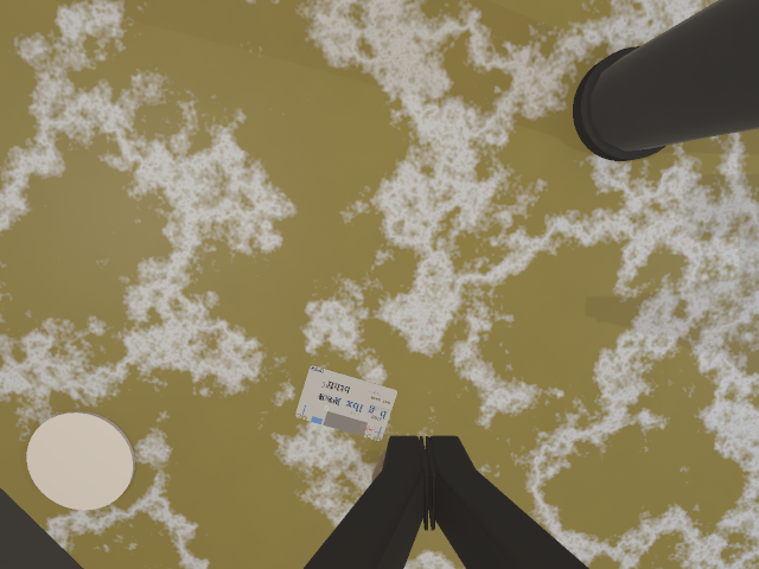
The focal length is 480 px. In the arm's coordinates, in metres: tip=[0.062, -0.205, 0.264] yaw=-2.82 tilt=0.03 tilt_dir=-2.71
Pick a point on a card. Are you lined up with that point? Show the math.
Card: at (345, 403)
Where the gripper would land: (389, 289)
Error right in the image ≈ -0.040 m
Error up in the image ≈ -0.109 m
Image right, in the arm's axes = (cos(yaw), sin(yaw)) = (cos(-2.82), sin(-2.82)) = (-0.949, -0.316)
Image up, in the arm's axes = (-sin(yaw), cos(yaw)) = (0.316, -0.949)
Move = error right · image right + error up · image up = -0.040 · (-0.949, -0.316) + (-0.109) · (0.316, -0.949) = (0.004, 0.116) m
Target = tip + move = (0.062, -0.205) + (0.004, 0.116) = (0.066, -0.089) m
Length of the move = √(0.004² + 0.116²) = 0.116 m
Lined up (within 0.02 m)? 0.116 ≥ 0.02, so no
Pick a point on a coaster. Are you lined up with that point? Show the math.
Coaster: at (81, 460)
Where the gripper would land: (389, 289)
Error right in the image ≈ -0.292 m
Error up in the image ≈ -0.163 m
Image right, in the arm's axes = (cos(yaw), sin(yaw)) = (cos(-2.82), sin(-2.82)) = (-0.949, -0.316)
Image up, in the arm's axes = (-sin(yaw), cos(yaw)) = (0.316, -0.949)
Move = error right · image right + error up · image up = -0.292 · (-0.949, -0.316) + (-0.163) · (0.316, -0.949) = (0.226, 0.247) m
Target = tip + move = (0.062, -0.205) + (0.226, 0.247) = (0.288, 0.042) m
Length of the move = √(0.226² + 0.247²) = 0.335 m
Lined up (within 0.02 m)? 0.335 ≥ 0.02, so no
